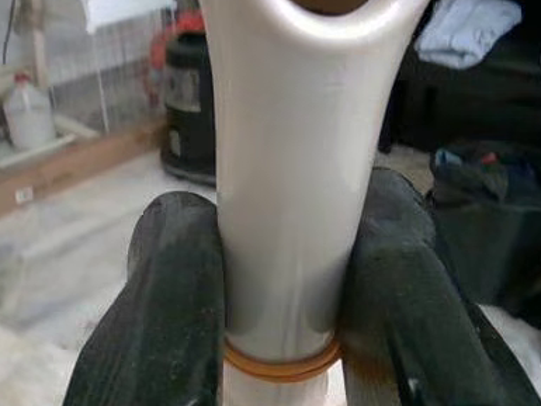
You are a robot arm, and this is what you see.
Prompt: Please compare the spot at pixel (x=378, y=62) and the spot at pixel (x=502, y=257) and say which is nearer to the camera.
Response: the spot at pixel (x=378, y=62)

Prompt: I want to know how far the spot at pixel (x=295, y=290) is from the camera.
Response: 83 mm

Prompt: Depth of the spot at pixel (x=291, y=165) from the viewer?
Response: 70 mm

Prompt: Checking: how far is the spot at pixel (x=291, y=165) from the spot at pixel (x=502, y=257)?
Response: 1170 mm

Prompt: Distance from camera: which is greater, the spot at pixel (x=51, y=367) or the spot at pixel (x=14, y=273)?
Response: the spot at pixel (x=14, y=273)

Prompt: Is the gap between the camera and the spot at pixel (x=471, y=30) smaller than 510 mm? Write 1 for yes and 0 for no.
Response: 0

